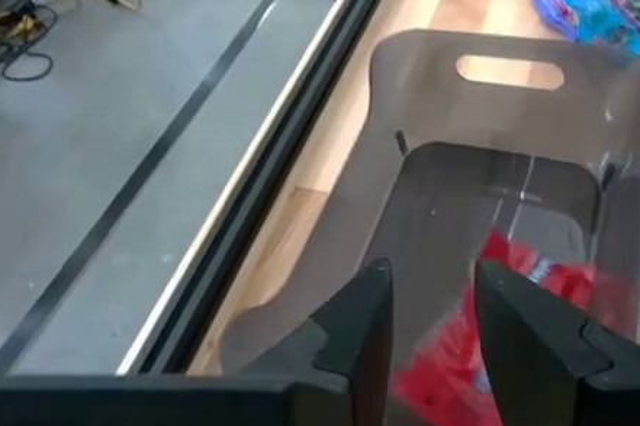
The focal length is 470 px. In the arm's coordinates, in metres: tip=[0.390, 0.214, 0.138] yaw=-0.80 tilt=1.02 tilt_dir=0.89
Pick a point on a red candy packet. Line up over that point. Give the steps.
Red candy packet: at (443, 387)
Spot straight below the gripper: (471, 406)
Offset right in the image ≈ -0.011 m
Offset up in the image ≈ 0.009 m
Image right, in the arm's axes = (cos(yaw), sin(yaw)) = (cos(-0.80), sin(-0.80)) = (0.697, -0.717)
Image up, in the arm's axes = (-sin(yaw), cos(yaw)) = (0.717, 0.697)
Move = offset right × image right + offset up × image up = -0.011 × (0.697, -0.717) + 0.009 × (0.717, 0.697) = (-0.001, 0.014) m
Goal = tip + move = (0.390, 0.214) + (-0.001, 0.014) = (0.389, 0.228) m
Distance to move = √((-0.001)² + 0.014²) = 0.014 m
Lined up to begin with (within 0.02 m)? 0.014 < 0.02, so yes
